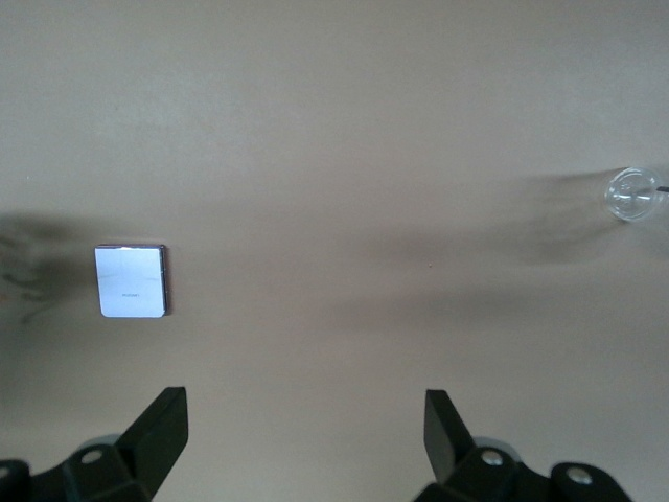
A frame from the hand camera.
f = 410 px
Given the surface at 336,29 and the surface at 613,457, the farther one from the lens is the surface at 613,457.
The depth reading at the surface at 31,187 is 457 millimeters.
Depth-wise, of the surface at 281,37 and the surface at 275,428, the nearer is the surface at 281,37.
